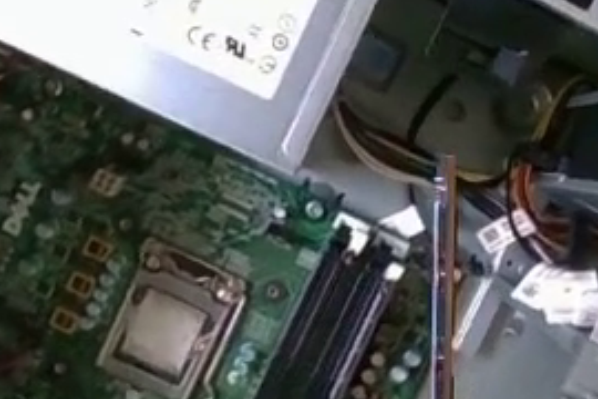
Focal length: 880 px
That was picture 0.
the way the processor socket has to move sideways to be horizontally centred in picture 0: right.
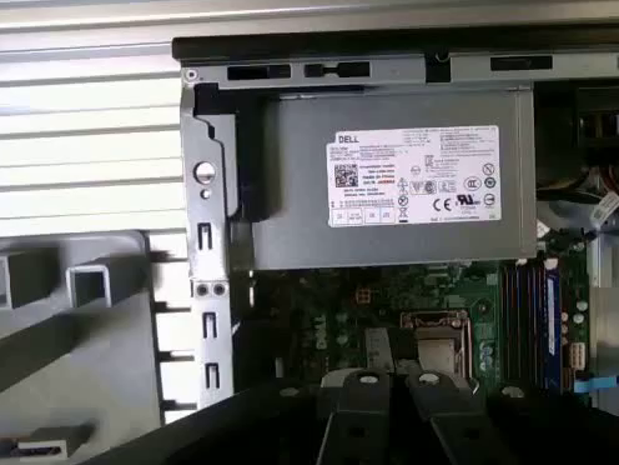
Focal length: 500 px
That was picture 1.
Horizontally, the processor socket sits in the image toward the right.
